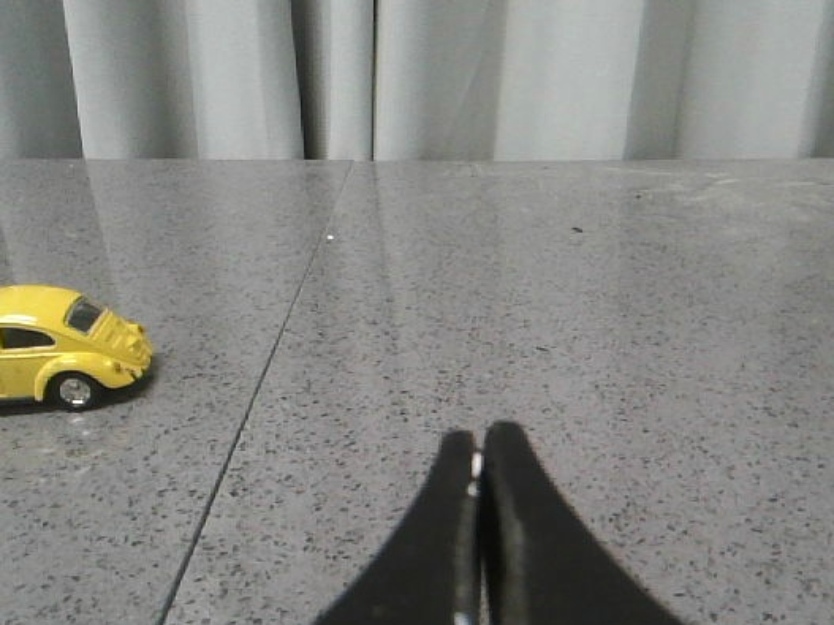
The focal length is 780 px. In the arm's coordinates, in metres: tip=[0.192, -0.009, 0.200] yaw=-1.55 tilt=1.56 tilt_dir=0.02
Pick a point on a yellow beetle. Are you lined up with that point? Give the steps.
Yellow beetle: pixel (46, 342)
Going straight down, the gripper lands: below the picture
Gap right in the picture ≈ -0.173 m
Gap up in the picture ≈ 0.175 m
Picture right, in the arm's axes = (cos(yaw), sin(yaw)) = (cos(-1.55), sin(-1.55)) = (0.021, -1.000)
Picture up, in the arm's axes = (-sin(yaw), cos(yaw)) = (1.000, 0.021)
Move = gap right × picture right + gap up × picture up = -0.173 × (0.021, -1.000) + 0.175 × (1.000, 0.021) = (0.171, 0.177) m
Goal = tip + move = (0.192, -0.009) + (0.171, 0.177) = (0.363, 0.168) m
Distance to move = √(0.171² + 0.177²) = 0.246 m
Lined up (within 0.02 m)? 0.246 ≥ 0.02, so no
